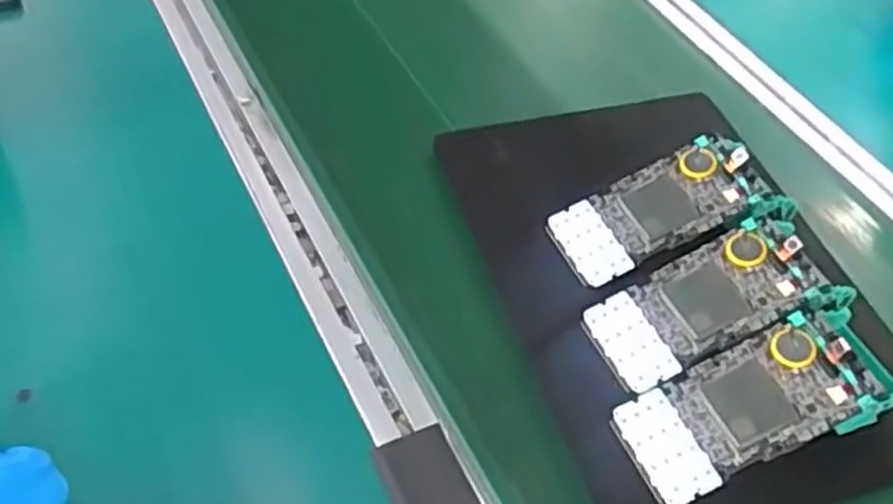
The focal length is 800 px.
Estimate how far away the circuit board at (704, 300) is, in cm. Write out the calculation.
Endpoints: (601, 355), (802, 245)
Real size ≈ 14.7 cm
Apparent size = √((802 - 601)² + (355 - 245)²) = 229 px
Depth = focal length × real size / apparent size = 800 × 14.7 / 229 = 51.4 cm
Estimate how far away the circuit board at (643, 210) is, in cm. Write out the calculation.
Endpoints: (563, 257), (751, 156)
Real size ≈ 15.0 cm
Apparent size = √((751 - 563)² + (257 - 156)²) = 213 px
Depth = focal length × real size / apparent size = 800 × 15.0 / 213 = 56.3 cm
